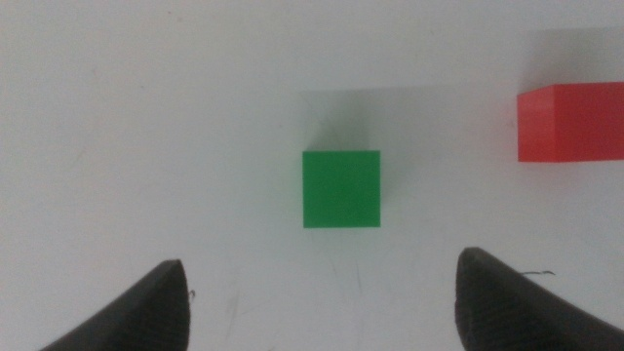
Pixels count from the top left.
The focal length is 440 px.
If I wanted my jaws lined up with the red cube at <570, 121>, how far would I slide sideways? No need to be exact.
right by 6 in
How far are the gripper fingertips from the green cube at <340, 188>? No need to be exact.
approximately 6 in
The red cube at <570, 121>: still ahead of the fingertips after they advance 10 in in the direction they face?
no
